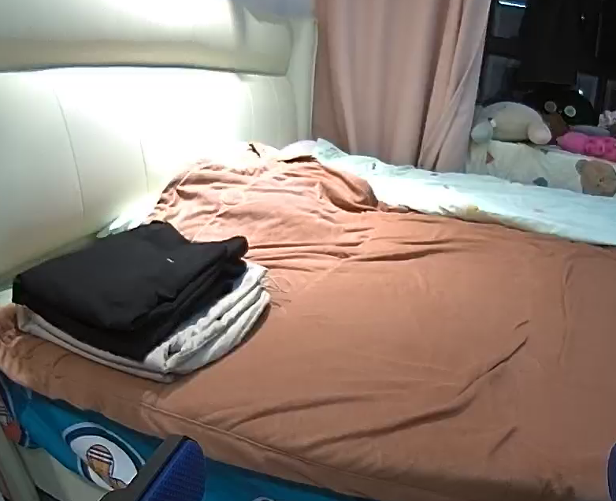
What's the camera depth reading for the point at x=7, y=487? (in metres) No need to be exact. Approx. 0.7 m.
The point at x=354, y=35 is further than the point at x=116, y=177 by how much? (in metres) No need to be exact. Approx. 0.9 m.
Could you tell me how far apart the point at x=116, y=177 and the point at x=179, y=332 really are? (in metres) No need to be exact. Approx. 0.6 m.
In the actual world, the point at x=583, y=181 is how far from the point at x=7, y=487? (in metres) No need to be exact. Approx. 2.2 m.
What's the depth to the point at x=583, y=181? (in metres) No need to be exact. Approx. 1.8 m.
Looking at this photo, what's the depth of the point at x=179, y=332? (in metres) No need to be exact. Approx. 0.6 m.
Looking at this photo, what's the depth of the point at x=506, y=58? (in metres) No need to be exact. Approx. 2.3 m.
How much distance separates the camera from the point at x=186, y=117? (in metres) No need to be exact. Approx. 1.3 m.
